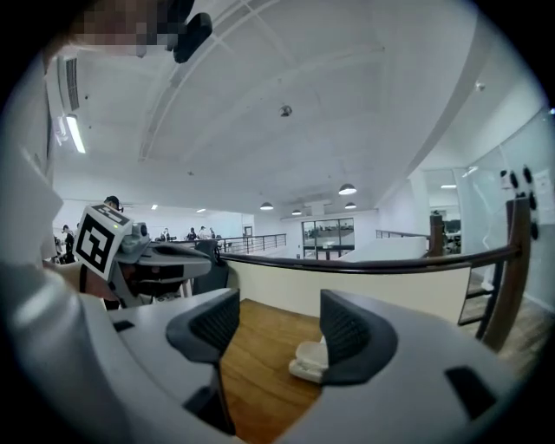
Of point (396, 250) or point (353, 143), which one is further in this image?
point (353, 143)

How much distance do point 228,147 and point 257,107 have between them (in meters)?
1.449

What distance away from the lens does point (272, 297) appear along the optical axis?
0.747 meters

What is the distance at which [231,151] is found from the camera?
3.311m

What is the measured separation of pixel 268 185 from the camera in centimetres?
550.5

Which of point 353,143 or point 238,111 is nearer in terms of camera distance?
point 238,111

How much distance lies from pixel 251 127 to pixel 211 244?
2.851 m

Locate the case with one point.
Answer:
[310, 356]

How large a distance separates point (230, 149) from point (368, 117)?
3.562 m

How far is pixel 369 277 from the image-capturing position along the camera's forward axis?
0.491 metres

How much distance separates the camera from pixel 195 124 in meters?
2.164

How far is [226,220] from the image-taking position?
6827 mm

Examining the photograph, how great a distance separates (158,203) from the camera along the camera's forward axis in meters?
3.210

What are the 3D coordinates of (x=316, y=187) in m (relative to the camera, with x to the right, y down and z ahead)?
(1.758, -1.639, 5.754)

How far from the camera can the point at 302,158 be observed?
3835mm

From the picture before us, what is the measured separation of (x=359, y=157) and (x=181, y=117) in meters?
4.919

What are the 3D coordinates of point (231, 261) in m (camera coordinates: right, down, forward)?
(-0.372, 0.298, 0.968)
